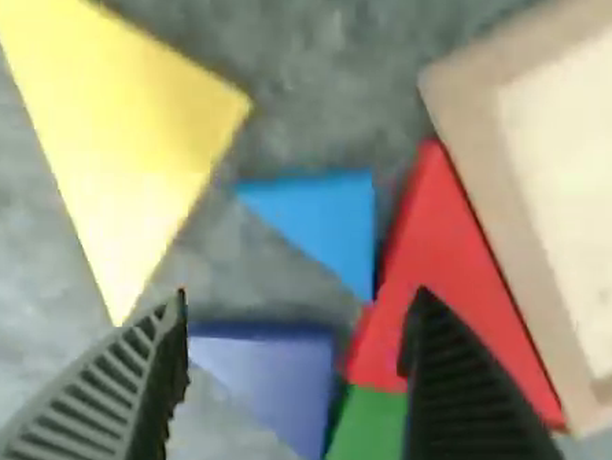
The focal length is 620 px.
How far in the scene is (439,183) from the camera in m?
0.154

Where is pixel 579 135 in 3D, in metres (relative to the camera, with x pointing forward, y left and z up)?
(0.152, -0.063, 0.022)

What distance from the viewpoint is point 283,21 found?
14.0cm

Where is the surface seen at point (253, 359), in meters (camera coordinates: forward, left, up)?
(0.168, 0.014, -0.035)

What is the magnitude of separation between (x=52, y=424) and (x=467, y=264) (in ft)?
0.362

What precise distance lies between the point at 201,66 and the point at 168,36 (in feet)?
0.033

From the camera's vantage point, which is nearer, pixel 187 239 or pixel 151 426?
pixel 151 426

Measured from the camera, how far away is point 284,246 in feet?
0.536

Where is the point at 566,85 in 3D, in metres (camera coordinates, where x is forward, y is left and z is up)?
(0.147, -0.058, 0.032)

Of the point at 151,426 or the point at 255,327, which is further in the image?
the point at 255,327

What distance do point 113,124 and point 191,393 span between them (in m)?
0.085

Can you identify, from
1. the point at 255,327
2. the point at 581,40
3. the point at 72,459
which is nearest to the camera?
the point at 72,459

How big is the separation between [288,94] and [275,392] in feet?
0.269

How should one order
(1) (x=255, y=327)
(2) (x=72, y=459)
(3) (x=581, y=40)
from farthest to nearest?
1. (1) (x=255, y=327)
2. (3) (x=581, y=40)
3. (2) (x=72, y=459)

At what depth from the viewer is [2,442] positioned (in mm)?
84

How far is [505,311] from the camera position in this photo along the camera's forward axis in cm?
17.1

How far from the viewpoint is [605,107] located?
14.9 cm

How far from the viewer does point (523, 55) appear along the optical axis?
0.139 m

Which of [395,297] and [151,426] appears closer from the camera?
[151,426]

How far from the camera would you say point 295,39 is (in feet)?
0.466

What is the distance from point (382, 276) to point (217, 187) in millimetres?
49

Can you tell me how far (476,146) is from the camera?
147 millimetres
